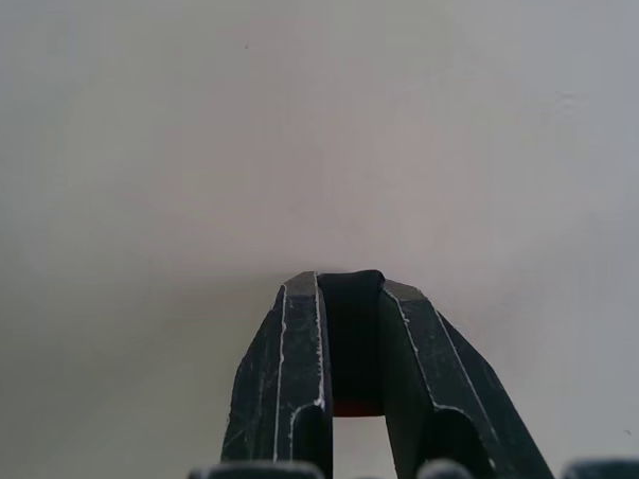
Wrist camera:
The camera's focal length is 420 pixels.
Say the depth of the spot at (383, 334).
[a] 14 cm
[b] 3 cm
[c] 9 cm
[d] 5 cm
[c] 9 cm

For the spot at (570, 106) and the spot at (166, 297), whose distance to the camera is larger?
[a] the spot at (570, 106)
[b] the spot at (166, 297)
[a] the spot at (570, 106)

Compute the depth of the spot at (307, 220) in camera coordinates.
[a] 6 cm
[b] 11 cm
[b] 11 cm

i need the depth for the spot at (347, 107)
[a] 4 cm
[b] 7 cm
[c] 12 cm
[c] 12 cm

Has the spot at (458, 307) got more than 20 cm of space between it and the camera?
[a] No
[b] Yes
[a] No

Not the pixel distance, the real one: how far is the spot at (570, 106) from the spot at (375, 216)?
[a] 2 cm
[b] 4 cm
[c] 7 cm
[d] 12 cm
[c] 7 cm

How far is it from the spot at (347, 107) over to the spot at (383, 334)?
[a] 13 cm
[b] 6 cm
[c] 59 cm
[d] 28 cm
[b] 6 cm

